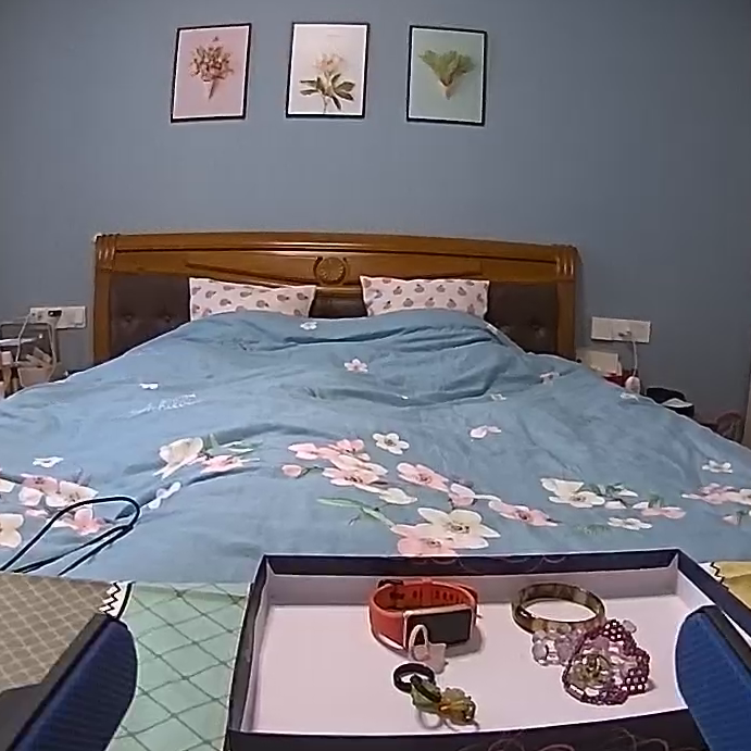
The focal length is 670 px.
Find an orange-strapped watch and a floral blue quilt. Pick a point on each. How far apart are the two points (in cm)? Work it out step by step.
Orange-strapped watch: pixel (411, 616), depth ≈ 37.2 cm
Floral blue quilt: pixel (417, 435), depth ≈ 116.4 cm
Difference in the image plane ≈ 9.5 cm
Depth difference = 116.4 - 37.2 = 79.2 cm
Straight-line distance = sqrt(difference in the image plane^2 + depth difference^2) = sqrt(9.5^2 + 79.2^2) = 79.8 cm
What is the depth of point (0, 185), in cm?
226.8
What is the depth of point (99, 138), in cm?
226.8
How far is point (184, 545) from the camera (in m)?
0.627
